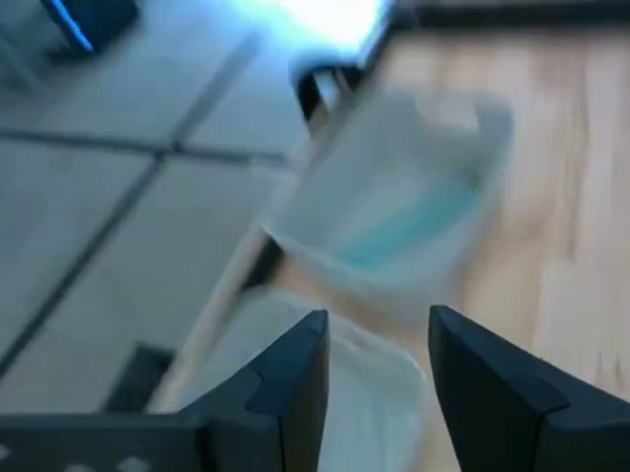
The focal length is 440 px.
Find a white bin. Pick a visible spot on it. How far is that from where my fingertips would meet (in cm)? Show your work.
Where the fingertips would meet: pixel (376, 328), depth ≈ 11.0 cm
White bin: pixel (378, 224), depth ≈ 40.4 cm
Forward = object depth − fingertip depth = 40.4 − 11.0 = 29.4 cm
Right of the fingertips ≈ 2.9 cm
Down from the fingertips ≈ -4.3 cm
Total distance = √(forward² + right² + down²) = √(29.4² + 2.9² + (-4.3)²) = 29.9 cm
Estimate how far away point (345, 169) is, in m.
0.414
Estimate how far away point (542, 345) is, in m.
0.309
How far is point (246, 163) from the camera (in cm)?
177.0
